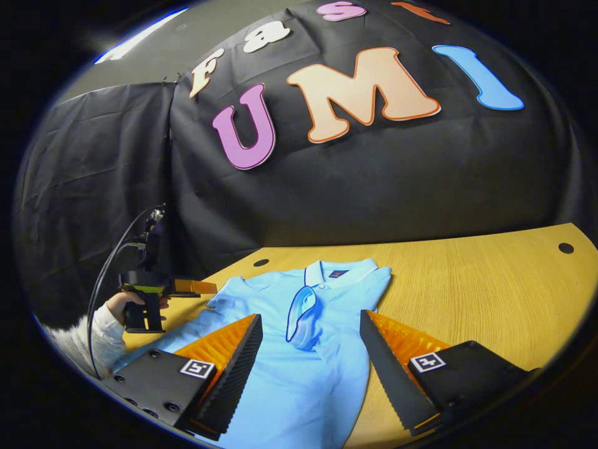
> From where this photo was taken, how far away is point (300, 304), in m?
Around 0.319 m
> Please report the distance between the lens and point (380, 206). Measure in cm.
Around 48.4 cm
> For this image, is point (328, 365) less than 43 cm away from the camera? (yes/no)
Yes
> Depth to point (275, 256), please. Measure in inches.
Around 25.0 in
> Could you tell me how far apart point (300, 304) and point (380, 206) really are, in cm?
Around 33.6 cm
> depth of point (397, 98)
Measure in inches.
Around 13.9 in
